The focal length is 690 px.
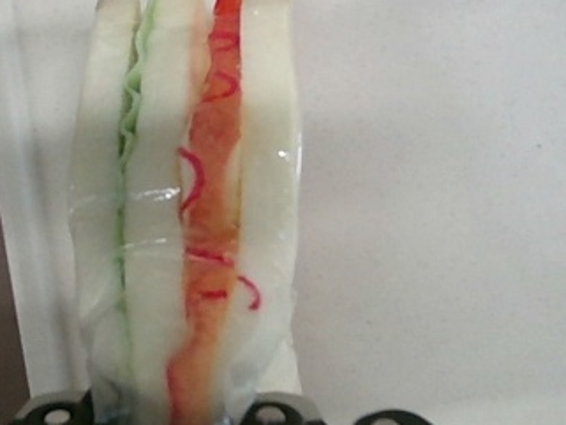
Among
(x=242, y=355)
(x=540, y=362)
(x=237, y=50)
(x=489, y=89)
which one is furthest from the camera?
(x=540, y=362)

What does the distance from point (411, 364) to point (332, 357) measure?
2.7cm

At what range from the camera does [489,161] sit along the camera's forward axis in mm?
226

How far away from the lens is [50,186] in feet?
0.744

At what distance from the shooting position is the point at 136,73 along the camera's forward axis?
143 mm

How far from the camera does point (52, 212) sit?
0.229 meters

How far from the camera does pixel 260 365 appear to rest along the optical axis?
4.88 inches

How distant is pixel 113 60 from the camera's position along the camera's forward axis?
5.82 inches

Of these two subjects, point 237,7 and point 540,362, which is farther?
point 540,362

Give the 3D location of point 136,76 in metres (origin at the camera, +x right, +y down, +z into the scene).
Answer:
(-0.031, -0.029, 0.143)

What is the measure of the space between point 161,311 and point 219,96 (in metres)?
0.045

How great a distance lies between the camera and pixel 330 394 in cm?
24.6

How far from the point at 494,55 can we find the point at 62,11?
14.0 centimetres

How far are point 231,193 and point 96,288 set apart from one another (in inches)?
1.22

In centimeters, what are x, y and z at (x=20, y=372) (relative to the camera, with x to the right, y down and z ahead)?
(-9.5, 5.8, 24.7)

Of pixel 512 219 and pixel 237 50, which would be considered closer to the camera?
pixel 237 50

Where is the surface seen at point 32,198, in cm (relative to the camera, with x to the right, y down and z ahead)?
(-8.5, -0.5, 22.7)

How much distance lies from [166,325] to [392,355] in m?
0.137

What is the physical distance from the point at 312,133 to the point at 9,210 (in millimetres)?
106

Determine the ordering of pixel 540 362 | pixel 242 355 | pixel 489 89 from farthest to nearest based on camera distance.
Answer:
1. pixel 540 362
2. pixel 489 89
3. pixel 242 355

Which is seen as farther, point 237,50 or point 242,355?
point 237,50

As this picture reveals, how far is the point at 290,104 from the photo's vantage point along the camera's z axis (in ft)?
0.452

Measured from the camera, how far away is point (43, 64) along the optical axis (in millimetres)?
217
